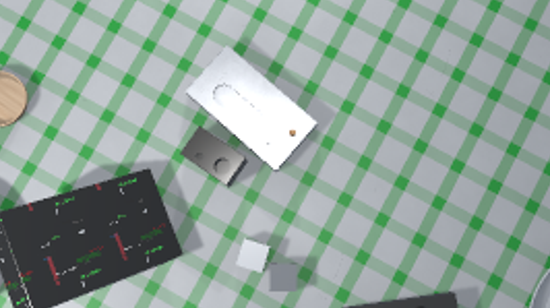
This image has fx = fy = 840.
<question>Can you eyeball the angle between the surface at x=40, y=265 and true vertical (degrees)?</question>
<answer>50°</answer>
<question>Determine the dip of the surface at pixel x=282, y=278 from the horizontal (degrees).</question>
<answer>0°</answer>
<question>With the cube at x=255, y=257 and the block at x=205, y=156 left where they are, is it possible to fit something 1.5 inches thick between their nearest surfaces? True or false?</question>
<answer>True</answer>
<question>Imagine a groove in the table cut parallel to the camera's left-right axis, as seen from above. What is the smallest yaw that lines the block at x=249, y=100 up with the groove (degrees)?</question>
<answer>41°</answer>
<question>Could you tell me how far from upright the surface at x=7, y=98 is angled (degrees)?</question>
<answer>90°</answer>
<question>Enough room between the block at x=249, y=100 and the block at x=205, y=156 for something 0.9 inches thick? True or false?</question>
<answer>False</answer>
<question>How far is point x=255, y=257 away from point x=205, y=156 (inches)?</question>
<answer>4.8 inches</answer>
